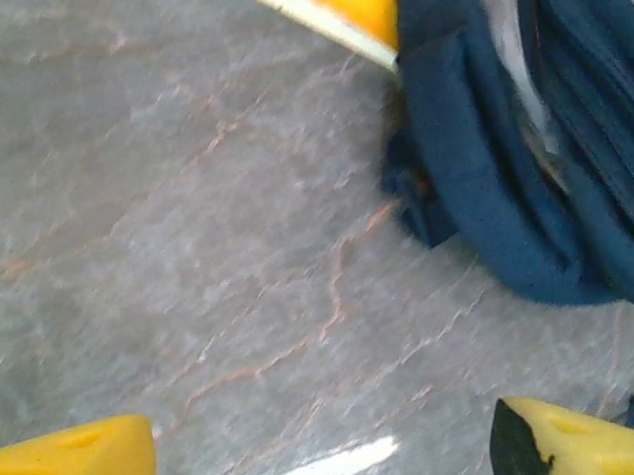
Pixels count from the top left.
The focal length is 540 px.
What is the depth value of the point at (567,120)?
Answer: about 27.6 cm
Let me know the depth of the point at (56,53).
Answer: about 26.0 cm
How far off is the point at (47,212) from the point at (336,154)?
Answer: about 16.0 cm
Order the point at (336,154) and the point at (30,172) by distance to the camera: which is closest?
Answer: the point at (30,172)
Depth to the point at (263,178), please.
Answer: about 29.8 cm
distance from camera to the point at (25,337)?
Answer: about 23.9 cm
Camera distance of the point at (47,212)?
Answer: about 24.9 cm
